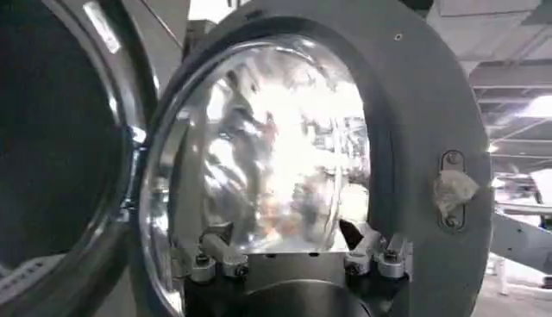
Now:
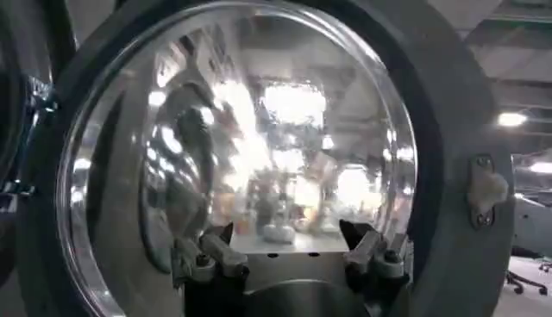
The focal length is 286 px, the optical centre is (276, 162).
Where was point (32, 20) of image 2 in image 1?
[131, 87]
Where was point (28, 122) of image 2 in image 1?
[130, 159]
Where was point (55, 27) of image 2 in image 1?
[144, 89]
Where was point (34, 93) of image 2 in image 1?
[135, 138]
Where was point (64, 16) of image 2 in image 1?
[149, 80]
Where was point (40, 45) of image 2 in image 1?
[136, 103]
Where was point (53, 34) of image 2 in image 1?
[143, 94]
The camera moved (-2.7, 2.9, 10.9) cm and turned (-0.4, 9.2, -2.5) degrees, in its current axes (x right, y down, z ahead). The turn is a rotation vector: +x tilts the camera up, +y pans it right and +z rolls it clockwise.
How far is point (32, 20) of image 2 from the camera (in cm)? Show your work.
In image 1: (131, 87)
Lens distortion: small
Without the rotation = (131, 87) rotated by (0.4, -9.2, 2.5) degrees = (71, 69)
Disparity in y = 69 - 20 = 49 px
Pixels from centre = 69 - 162 = -93 px
Depth = (focal length · move down - pixels from centre · move ahead) / disparity = (286 · 2.9 - (-93) · 10.9) / 49 = (829.4 - (-1013.7)) / 49 = 1843.1 / 49 = 37.6 cm
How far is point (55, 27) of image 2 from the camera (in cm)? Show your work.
In image 1: (144, 89)
Lens distortion: small
Without the rotation = (144, 89) rotated by (0.4, -9.2, 2.5) degrees = (87, 73)
Disparity in y = 73 - 27 = 46 px
Pixels from centre = 73 - 162 = -89 px
Depth = (focal length · move down - pixels from centre · move ahead) / disparity = (286 · 2.9 - (-89) · 10.9) / 46 = (829.4 - (-970.1)) / 46 = 1799.5 / 46 = 39.1 cm
